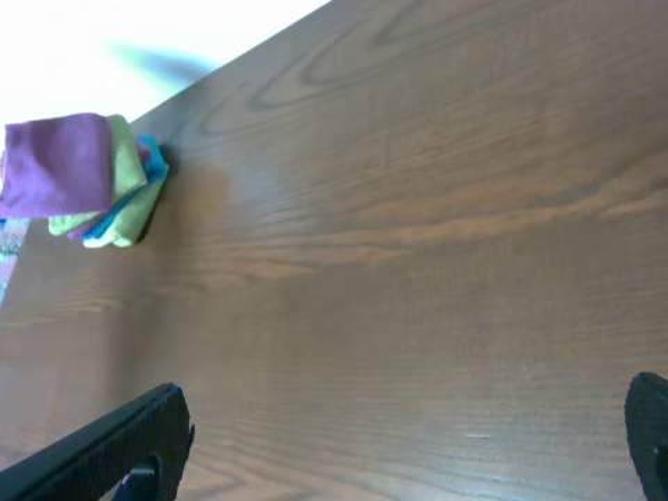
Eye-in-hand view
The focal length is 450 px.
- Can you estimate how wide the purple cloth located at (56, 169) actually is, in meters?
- Approximately 0.136 m
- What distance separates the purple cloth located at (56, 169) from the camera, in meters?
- Approximately 0.564 m
